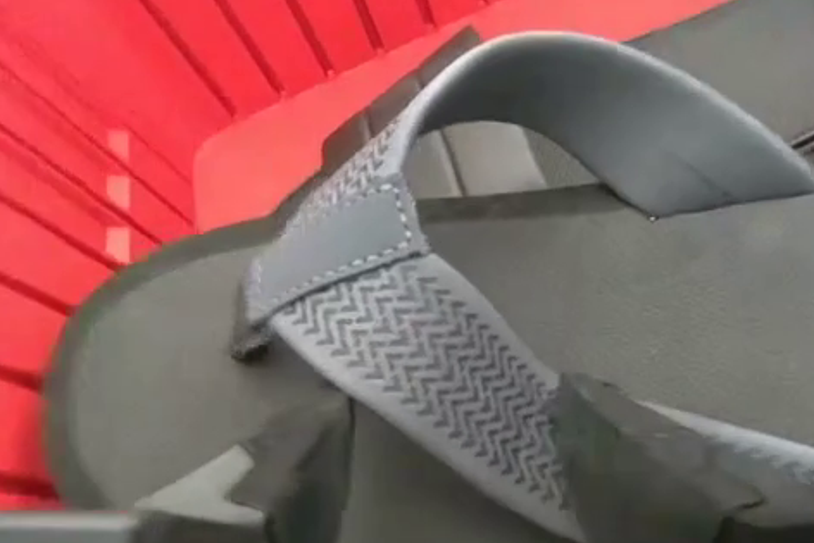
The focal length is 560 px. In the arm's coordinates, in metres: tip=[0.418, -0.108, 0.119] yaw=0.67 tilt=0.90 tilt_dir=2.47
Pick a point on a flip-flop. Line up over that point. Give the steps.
Flip-flop: pixel (804, 52)
Spot straight below the gripper: (453, 396)
Offset right in the image ≈ 0.123 m
Offset up in the image ≈ 0.140 m
Image right, in the arm's axes = (cos(yaw), sin(yaw)) = (cos(0.67), sin(0.67)) = (0.784, 0.621)
Image up, in the arm's axes = (-sin(yaw), cos(yaw)) = (-0.621, 0.784)
Move = offset right × image right + offset up × image up = 0.123 × (0.784, 0.621) + 0.140 × (-0.621, 0.784) = (0.009, 0.186) m
Goal = tip + move = (0.418, -0.108) + (0.009, 0.186) = (0.427, 0.078) m
Distance to move = √(0.009² + 0.186²) = 0.186 m
Lined up already (within 0.02 m)? 0.186 ≥ 0.02, so no
